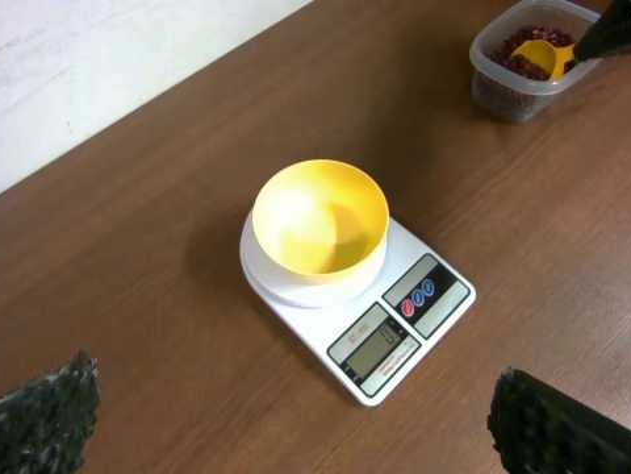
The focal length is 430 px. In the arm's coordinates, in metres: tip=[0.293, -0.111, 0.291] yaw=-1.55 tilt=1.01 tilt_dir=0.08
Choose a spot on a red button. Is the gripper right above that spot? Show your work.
Red button: at (408, 307)
Going straight down, the gripper lands at: (335, 467)
Error right in the image ≈ 0.072 m
Error up in the image ≈ 0.131 m
Image right, in the arm's axes = (cos(yaw), sin(yaw)) = (cos(-1.55), sin(-1.55)) = (0.021, -1.000)
Image up, in the arm's axes = (-sin(yaw), cos(yaw)) = (1.000, 0.021)
Move = error right * image right + error up * image up = 0.072 * (0.021, -1.000) + 0.131 * (1.000, 0.021) = (0.133, -0.069) m
New position = tip + move = (0.293, -0.111) + (0.133, -0.069) = (0.426, -0.180) m
Length of the move = sqrt(0.133^2 + (-0.069)^2) = 0.150 m
Lined up (within 0.02 m)? 0.150 >= 0.02, so no
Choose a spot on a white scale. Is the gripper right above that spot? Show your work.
White scale: at (372, 320)
Going straight down, the gripper lands at: (335, 467)
Error right in the image ≈ 0.038 m
Error up in the image ≈ 0.118 m
Image right, in the arm's axes = (cos(yaw), sin(yaw)) = (cos(-1.55), sin(-1.55)) = (0.021, -1.000)
Image up, in the arm's axes = (-sin(yaw), cos(yaw)) = (1.000, 0.021)
Move = error right * image right + error up * image up = 0.038 * (0.021, -1.000) + 0.118 * (1.000, 0.021) = (0.119, -0.036) m
New position = tip + move = (0.293, -0.111) + (0.119, -0.036) = (0.412, -0.147) m
Length of the move = sqrt(0.119^2 + (-0.036)^2) = 0.124 m
Lined up (within 0.02 m)? 0.124 >= 0.02, so no
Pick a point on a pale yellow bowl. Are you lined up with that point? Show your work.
Pale yellow bowl: at (320, 215)
Going straight down, the gripper lands at: (335, 467)
Error right in the image ≈ -0.006 m
Error up in the image ≈ 0.220 m
Image right, in the arm's axes = (cos(yaw), sin(yaw)) = (cos(-1.55), sin(-1.55)) = (0.021, -1.000)
Image up, in the arm's axes = (-sin(yaw), cos(yaw)) = (1.000, 0.021)
Move = error right * image right + error up * image up = -0.006 * (0.021, -1.000) + 0.220 * (1.000, 0.021) = (0.220, 0.011) m
New position = tip + move = (0.293, -0.111) + (0.220, 0.011) = (0.513, -0.100) m
Length of the move = sqrt(0.220^2 + 0.011^2) = 0.220 m
Lined up (within 0.02 m)? 0.220 >= 0.02, so no
